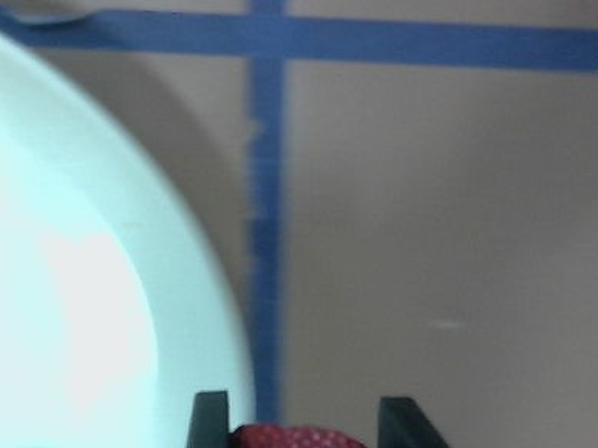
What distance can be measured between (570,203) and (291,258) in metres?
0.071

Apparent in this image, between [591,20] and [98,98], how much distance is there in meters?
0.119

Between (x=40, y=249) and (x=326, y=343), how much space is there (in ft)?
0.269

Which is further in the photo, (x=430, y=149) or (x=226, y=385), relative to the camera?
(x=226, y=385)

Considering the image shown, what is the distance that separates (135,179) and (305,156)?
4.4cm

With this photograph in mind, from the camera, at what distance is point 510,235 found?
187 millimetres

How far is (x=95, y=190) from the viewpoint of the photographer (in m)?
0.186

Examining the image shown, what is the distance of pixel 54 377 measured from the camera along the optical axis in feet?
0.670

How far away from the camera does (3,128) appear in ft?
0.590

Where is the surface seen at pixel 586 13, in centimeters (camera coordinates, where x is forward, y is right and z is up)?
(17.4, 6.6, 4.8)

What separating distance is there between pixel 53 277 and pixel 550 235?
5.17 inches

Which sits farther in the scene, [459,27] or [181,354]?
[181,354]

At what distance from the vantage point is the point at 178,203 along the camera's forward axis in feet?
0.611

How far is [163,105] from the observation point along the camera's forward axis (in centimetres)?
18.0

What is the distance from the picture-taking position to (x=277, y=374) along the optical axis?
203mm

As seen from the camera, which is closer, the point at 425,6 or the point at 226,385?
the point at 425,6

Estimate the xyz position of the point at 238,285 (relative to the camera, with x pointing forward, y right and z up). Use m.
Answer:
(0.193, -0.016, -0.016)

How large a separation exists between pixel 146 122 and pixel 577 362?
130mm

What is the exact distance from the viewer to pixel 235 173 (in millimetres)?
183

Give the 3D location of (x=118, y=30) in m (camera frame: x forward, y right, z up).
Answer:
(0.176, -0.044, 0.047)

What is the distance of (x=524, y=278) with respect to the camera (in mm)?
190
